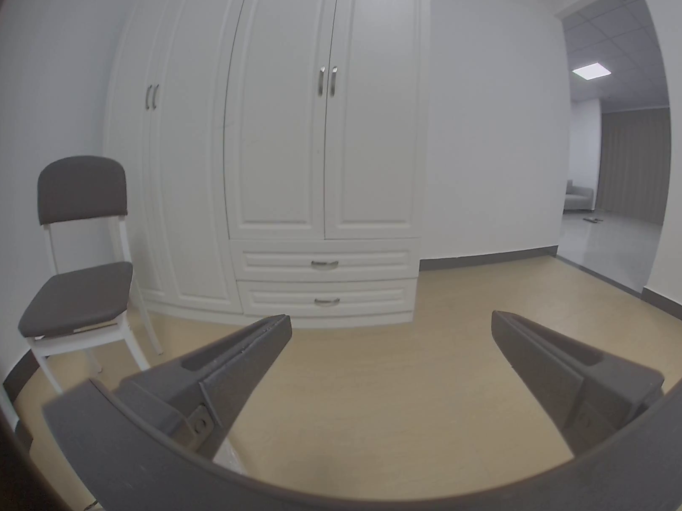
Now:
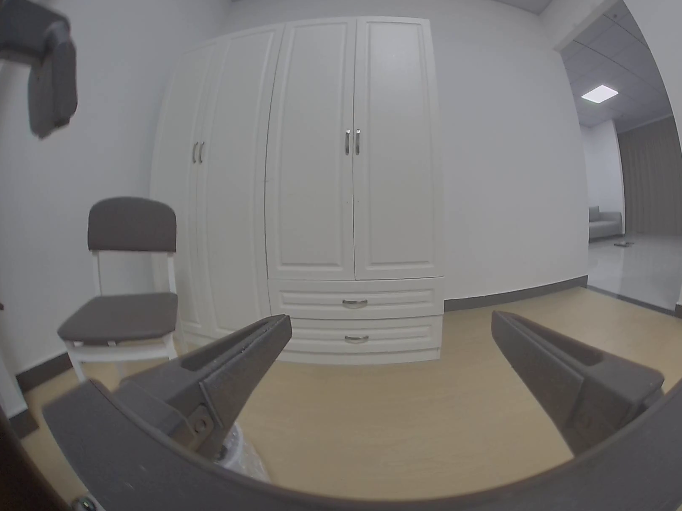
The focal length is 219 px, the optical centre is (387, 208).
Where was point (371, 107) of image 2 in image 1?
[352, 43]
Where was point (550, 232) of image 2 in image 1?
[527, 200]
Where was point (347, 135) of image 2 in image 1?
[322, 74]
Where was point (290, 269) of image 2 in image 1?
[254, 227]
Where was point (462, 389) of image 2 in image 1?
[435, 355]
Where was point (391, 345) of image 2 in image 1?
[362, 307]
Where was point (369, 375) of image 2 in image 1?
[340, 339]
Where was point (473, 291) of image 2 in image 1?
[446, 252]
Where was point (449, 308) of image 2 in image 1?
[423, 269]
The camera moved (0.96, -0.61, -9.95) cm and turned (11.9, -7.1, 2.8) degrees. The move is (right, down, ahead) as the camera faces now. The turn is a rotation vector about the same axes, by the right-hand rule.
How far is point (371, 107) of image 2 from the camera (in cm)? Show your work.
Same point in image 1: (352, 43)
Lens distortion: too large to triangulate
Depth by eye ~ 94.2 cm
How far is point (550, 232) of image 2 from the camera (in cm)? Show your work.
Same point in image 1: (527, 200)
Lens distortion: too large to triangulate
Depth by eye ~ 158.1 cm
